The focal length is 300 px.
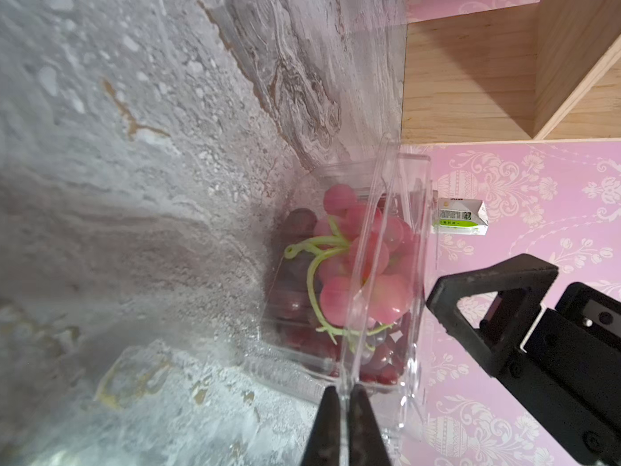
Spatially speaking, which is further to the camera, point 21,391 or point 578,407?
point 578,407

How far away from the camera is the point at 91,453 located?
8.5cm

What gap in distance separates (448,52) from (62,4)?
1.781 ft

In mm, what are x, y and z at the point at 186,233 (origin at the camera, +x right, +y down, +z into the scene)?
(-41, 0, 108)

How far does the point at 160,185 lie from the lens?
97mm

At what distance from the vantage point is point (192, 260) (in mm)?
111

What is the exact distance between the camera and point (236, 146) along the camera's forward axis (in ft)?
0.418

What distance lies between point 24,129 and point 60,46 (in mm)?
20

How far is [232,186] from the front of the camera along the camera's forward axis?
0.127 metres

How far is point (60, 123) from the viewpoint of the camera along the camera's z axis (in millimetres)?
74

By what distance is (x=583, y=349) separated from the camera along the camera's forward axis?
0.132m

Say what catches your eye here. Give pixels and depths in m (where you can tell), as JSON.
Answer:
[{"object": "clear plastic clamshell box", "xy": [423, 244]}, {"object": "grey marble tabletop", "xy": [107, 198], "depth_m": 0.084}, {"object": "pink-red grapes", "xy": [365, 290]}]

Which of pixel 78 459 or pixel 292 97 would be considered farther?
pixel 292 97

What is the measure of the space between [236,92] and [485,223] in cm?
42.1

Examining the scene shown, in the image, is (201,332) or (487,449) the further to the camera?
(487,449)

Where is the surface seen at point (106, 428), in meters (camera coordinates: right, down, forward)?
(-0.054, 0.049, 0.088)

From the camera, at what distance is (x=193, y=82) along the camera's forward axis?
10.6 centimetres
